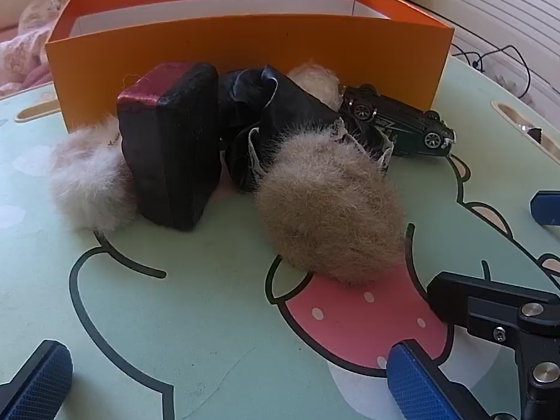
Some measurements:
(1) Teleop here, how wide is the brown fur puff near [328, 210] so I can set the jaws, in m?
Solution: 0.05
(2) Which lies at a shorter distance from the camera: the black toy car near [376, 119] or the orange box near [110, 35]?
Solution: orange box
